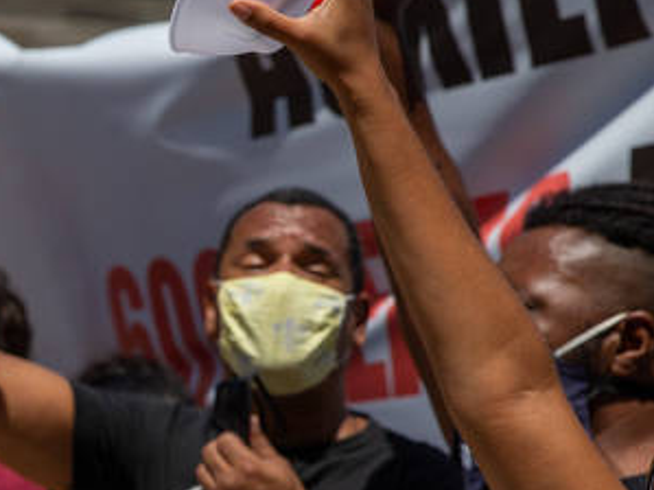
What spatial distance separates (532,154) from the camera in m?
4.10

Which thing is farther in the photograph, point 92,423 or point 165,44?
point 165,44

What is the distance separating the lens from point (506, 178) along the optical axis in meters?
4.16

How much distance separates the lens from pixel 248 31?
91.8 inches

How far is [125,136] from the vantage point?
5033 mm

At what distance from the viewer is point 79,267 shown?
5307 mm

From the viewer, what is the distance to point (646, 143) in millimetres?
3819

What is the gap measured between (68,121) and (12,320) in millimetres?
570

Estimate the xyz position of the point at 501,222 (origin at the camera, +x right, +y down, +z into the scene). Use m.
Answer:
(0.34, -0.04, 4.10)

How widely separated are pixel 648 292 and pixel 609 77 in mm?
969

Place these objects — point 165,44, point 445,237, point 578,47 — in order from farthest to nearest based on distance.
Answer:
point 165,44 → point 578,47 → point 445,237

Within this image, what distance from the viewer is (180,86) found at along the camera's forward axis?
4909 mm

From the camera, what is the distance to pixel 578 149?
4.01 metres

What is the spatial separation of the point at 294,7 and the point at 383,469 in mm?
1155

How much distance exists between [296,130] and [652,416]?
1854 mm

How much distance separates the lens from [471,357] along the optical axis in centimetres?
210

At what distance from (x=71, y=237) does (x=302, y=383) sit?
6.82 feet

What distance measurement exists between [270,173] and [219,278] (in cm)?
126

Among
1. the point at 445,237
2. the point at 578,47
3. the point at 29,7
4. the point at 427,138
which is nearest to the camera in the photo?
the point at 445,237

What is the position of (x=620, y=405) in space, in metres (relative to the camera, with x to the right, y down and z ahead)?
(0.42, 0.23, 2.99)

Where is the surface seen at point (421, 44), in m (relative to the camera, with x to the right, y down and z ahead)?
(0.20, -0.42, 4.38)

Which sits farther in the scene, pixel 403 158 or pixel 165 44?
pixel 165 44

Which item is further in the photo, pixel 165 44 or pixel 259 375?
pixel 165 44
